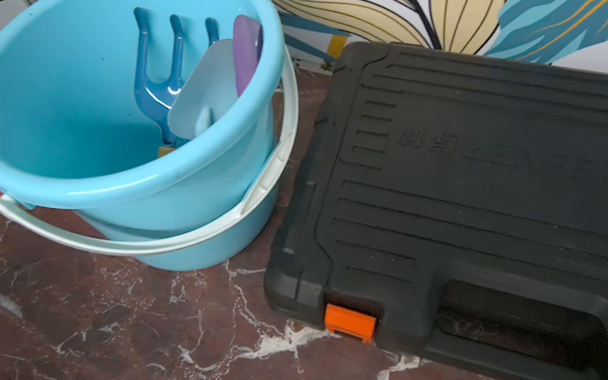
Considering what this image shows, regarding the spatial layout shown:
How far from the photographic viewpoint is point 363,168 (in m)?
0.338

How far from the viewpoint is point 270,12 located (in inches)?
11.24

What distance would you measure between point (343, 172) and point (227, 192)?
0.330 feet

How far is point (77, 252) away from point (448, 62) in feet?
1.352

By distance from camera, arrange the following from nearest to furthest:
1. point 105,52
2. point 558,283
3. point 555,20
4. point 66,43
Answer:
point 558,283
point 66,43
point 105,52
point 555,20

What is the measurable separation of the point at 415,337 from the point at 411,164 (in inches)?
5.12

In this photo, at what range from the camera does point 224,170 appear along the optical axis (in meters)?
0.270

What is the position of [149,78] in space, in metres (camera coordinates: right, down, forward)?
(-0.141, -0.096, 0.369)

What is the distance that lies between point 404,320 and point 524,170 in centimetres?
15.6

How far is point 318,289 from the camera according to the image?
11.36 inches

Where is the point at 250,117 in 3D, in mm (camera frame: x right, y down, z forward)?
(-32, -41, 241)

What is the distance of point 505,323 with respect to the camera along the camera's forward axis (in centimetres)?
32.2

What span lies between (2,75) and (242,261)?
232 millimetres

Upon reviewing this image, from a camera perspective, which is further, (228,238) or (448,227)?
(228,238)

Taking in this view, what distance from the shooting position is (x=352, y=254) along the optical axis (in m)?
0.298

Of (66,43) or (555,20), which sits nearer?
(66,43)

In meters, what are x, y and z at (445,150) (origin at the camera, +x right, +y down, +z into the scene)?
(0.121, -0.032, 0.340)

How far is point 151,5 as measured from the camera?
0.353 metres

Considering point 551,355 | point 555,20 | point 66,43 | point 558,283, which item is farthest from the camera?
point 555,20

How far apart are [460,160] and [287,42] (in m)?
0.303

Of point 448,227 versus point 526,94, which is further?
point 526,94

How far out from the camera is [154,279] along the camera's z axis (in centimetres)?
38.8

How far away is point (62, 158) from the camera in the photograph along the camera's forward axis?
1.092 feet
